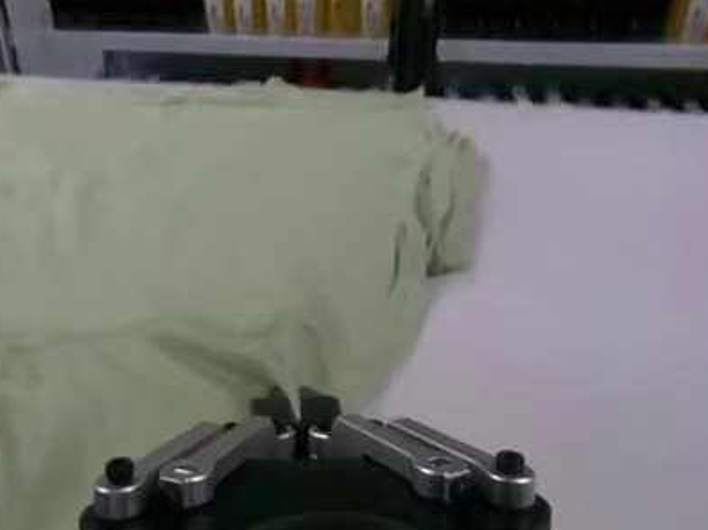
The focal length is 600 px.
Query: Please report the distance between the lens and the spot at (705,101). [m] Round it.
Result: About 1.42 metres.
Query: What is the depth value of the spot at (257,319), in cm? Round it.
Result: Roughly 31 centimetres.
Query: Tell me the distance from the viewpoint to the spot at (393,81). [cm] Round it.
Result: Looks like 128 centimetres.
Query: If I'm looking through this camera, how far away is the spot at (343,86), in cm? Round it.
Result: It's about 158 centimetres away.
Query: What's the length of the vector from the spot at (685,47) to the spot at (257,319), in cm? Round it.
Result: About 123 centimetres, straight-line.
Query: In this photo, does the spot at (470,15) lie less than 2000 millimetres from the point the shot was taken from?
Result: yep
